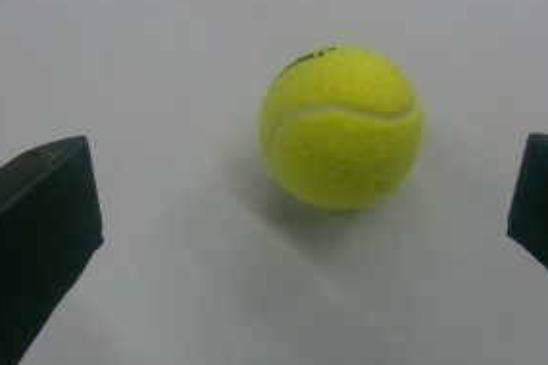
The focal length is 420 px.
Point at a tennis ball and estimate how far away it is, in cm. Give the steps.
Location: (341, 114)
Opposite edges: (260, 127), (422, 127)
Span in pixels = 422 − 260 = 162 px
True span ≈ 6.1 cm
Depth = focal length × true span ÷ span in pixels = 420 × 6.1 ÷ 162 = 15.8 cm
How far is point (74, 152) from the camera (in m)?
0.079
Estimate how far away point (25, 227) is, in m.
0.066
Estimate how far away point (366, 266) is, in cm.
17.8
